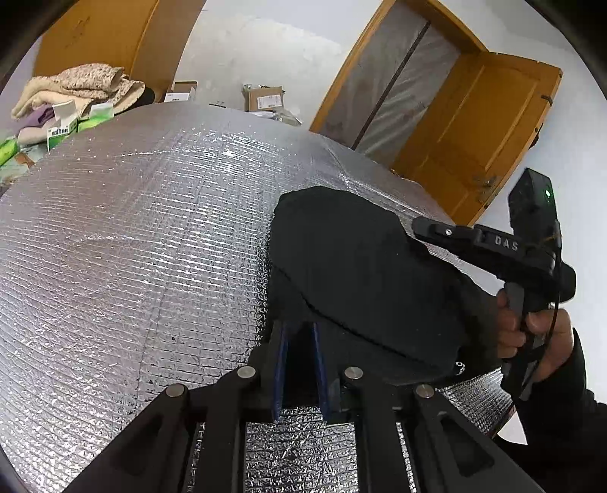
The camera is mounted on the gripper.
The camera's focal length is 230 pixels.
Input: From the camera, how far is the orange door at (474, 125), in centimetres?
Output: about 93.5 cm
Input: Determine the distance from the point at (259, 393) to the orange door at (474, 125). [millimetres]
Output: about 1662 mm
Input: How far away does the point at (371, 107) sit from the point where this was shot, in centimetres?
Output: about 143.4 cm
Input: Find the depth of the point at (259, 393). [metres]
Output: about 0.069 m
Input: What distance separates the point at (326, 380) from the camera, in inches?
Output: about 3.0 in
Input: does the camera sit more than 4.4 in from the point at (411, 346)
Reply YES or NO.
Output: YES
